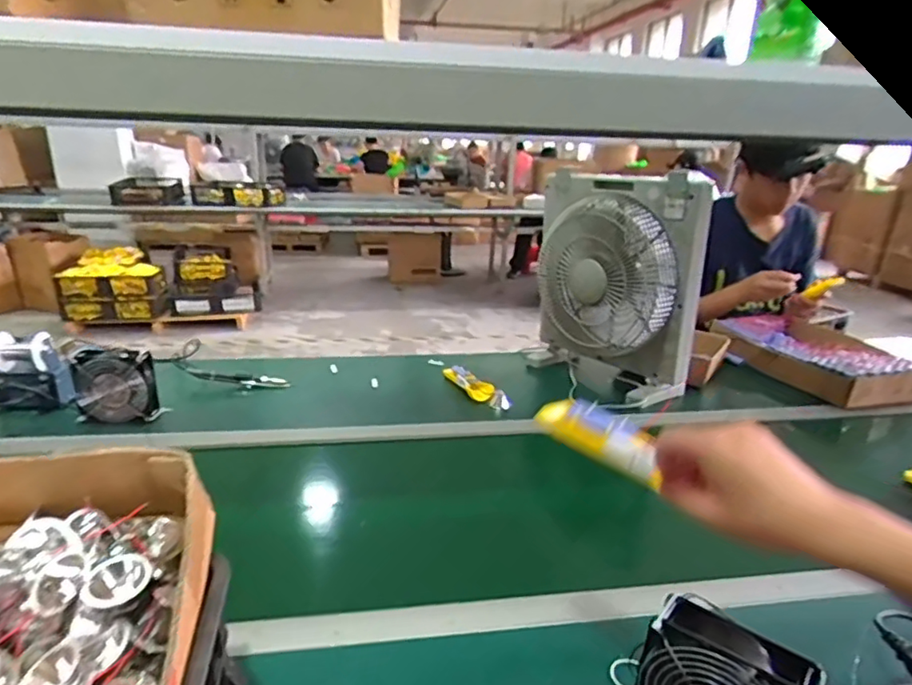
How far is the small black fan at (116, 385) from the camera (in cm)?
100.5
